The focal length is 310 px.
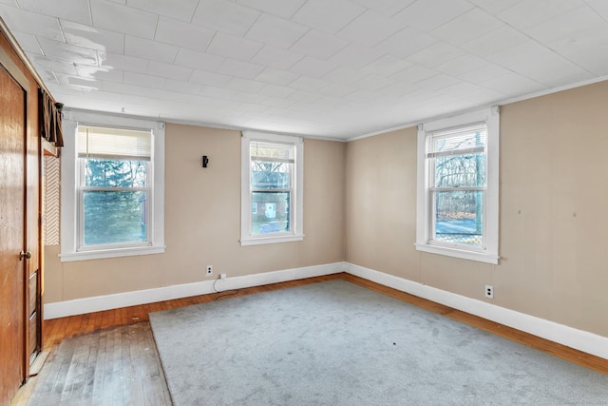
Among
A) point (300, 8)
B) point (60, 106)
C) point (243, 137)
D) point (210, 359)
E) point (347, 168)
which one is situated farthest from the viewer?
point (347, 168)

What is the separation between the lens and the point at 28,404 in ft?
6.90

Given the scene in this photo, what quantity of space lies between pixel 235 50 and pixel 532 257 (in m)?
3.37

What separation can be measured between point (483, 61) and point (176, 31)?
2165mm

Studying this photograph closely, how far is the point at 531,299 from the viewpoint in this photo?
319cm

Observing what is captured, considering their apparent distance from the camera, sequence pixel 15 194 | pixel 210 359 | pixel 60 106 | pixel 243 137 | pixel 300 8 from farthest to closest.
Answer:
pixel 243 137
pixel 60 106
pixel 210 359
pixel 15 194
pixel 300 8

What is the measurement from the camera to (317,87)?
115 inches

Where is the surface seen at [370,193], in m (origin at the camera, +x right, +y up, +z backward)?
(1.09, 0.16, -5.21)

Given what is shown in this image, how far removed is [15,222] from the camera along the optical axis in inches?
83.7

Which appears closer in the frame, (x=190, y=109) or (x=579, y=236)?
(x=579, y=236)

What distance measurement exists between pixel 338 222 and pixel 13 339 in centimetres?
447

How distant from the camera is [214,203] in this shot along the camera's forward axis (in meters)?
4.51

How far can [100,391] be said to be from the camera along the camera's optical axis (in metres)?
2.26

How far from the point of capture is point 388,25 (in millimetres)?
1859

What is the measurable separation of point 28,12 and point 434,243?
4.39m

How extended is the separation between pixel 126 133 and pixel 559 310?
202 inches

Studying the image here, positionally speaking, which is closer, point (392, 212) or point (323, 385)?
point (323, 385)

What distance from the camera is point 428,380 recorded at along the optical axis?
93.4 inches

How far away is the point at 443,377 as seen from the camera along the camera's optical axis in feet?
7.95

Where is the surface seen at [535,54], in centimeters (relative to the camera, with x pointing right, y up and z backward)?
(165, 106, -224)

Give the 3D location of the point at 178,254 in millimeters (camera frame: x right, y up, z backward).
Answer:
(-1707, -696, -4270)

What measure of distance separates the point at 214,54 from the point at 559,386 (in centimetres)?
346
